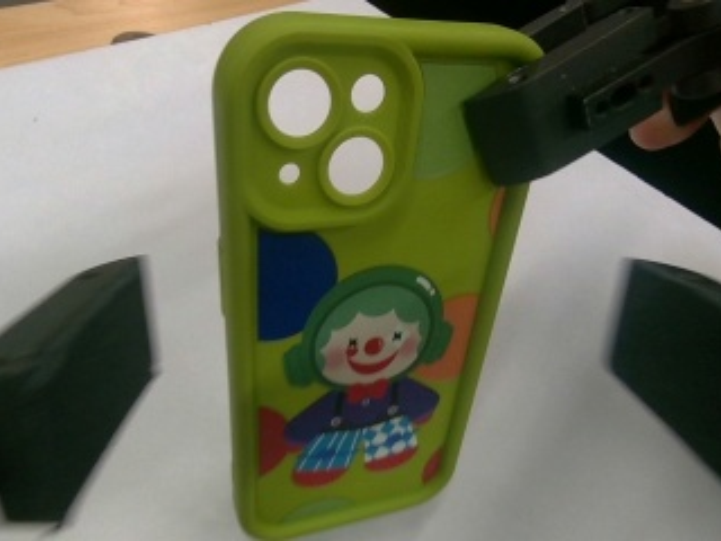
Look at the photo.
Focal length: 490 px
Question: In terms of distance to the camera, which is greater: the spot at pixel 327,368 or the spot at pixel 172,75?
Answer: The spot at pixel 172,75.

Question: At what distance from the camera does the spot at pixel 224,66 appear (inches)? No need to be exact.
Answer: 3 in.

Question: Is the spot at pixel 368,314 more remote from the camera than the spot at pixel 12,375? (Y/N)
Answer: Y.

Question: Do you think the spot at pixel 575,411 or the spot at pixel 248,321 is closer to the camera?
Answer: The spot at pixel 248,321.

Question: How far is the spot at pixel 172,75 to the spot at pixel 224,66 (inches)? No need to be exact.
Answer: 11 in.

